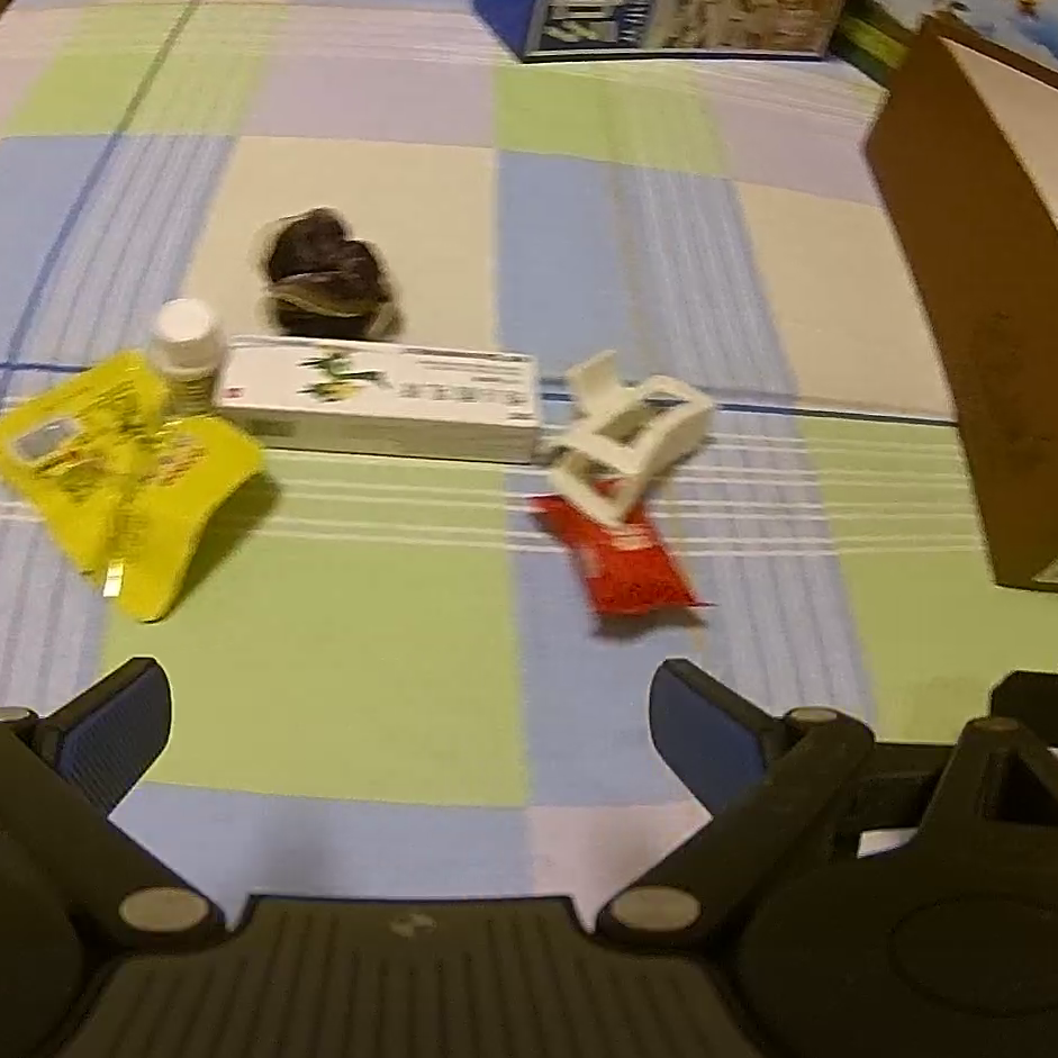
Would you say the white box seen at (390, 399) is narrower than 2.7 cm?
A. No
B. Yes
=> A
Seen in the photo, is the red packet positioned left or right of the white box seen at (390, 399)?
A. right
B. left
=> A
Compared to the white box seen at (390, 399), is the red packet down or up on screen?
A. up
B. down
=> B
